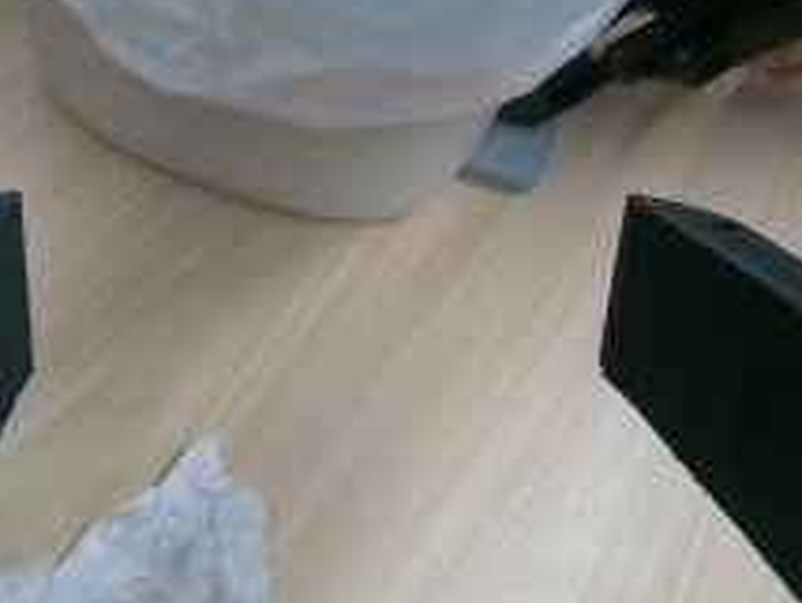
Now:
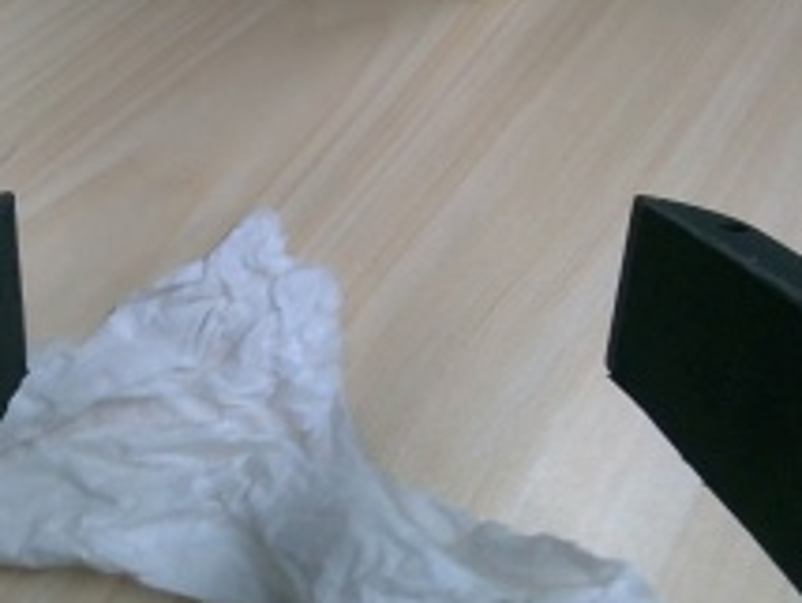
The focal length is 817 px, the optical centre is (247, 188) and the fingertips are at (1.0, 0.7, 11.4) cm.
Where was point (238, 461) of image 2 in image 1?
out of view
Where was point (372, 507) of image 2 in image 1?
out of view
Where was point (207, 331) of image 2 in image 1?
[160, 546]
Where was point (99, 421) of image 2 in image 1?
out of view
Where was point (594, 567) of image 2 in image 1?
out of view
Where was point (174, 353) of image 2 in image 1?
[134, 566]
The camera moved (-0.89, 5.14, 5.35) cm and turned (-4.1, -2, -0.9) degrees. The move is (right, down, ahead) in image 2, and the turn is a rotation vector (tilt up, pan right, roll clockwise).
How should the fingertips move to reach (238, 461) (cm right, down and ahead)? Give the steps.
In image 1: out of view, so can't triangulate
Depth ≈ 16.7 cm
Right of the camera = (x - centre x) × depth / focal length = (238 - 247) × 16.7 / 817 = -0.2 cm
Down from the camera = (y - centre y) × depth / focal length = (461 - 188) × 16.7 / 817 = 5.6 cm
Offset = (right, down, depth) - fingertips = (-0.2, 5.6, 16.7) - (1.0, 0.7, 11.4) = (-1.2, 4.9, 5.3) cm
Would closing now pinch that exact spot? no
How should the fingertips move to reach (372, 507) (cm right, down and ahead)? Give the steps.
In image 1: out of view, so can't triangulate
Depth ≈ 15.5 cm
Right of the camera = (x - centre x) × depth / focal length = (372 - 247) × 15.5 / 817 = 2.4 cm
Down from the camera = (y - centre y) × depth / focal length = (507 - 188) × 15.5 / 817 = 6.1 cm
Offset = (right, down, depth) - fingertips = (2.4, 6.1, 15.5) - (1.0, 0.7, 11.4) = (1.4, 5.4, 4.1) cm
Would closing now pinch that exact spot? no
